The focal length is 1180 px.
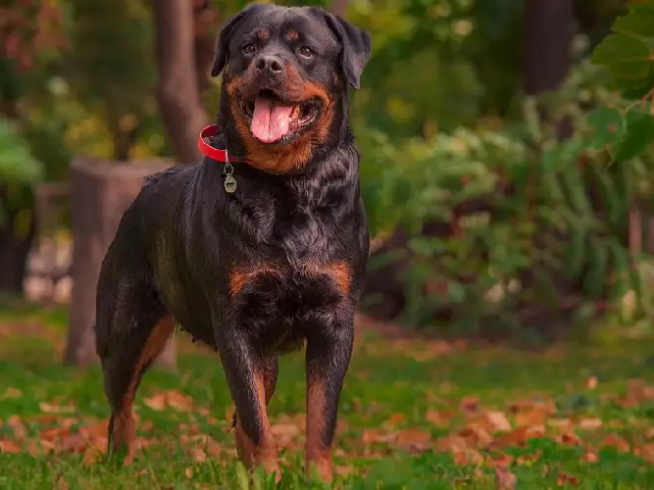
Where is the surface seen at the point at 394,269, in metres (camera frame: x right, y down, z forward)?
(0.98, 0.35, 17.14)

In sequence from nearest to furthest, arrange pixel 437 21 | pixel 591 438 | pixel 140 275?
pixel 140 275 → pixel 591 438 → pixel 437 21

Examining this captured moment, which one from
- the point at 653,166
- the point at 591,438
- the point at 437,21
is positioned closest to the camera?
the point at 591,438

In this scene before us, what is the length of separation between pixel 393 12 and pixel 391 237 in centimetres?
312

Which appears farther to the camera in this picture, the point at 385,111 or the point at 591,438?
the point at 385,111

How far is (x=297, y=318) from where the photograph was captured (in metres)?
4.89

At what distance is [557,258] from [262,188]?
10.1 meters

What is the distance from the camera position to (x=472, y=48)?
1734cm

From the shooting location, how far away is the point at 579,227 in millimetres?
13909

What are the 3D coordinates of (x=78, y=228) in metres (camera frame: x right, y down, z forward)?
(-2.14, -0.14, 10.14)

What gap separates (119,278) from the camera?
5.87 m

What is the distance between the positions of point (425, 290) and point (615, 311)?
2.40m

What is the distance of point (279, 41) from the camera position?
188 inches

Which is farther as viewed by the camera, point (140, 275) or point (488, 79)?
point (488, 79)

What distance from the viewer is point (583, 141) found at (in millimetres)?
13354

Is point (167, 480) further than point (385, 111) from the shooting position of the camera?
No

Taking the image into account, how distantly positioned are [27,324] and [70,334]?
7180mm

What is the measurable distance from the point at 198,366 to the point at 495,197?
497cm

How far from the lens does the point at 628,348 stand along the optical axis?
47.3ft

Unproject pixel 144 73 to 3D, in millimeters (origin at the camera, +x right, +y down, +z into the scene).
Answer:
(-3585, -3363, 23094)

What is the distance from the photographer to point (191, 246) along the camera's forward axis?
5.15 m

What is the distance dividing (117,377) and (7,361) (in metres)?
6.70

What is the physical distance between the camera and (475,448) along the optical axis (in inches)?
258
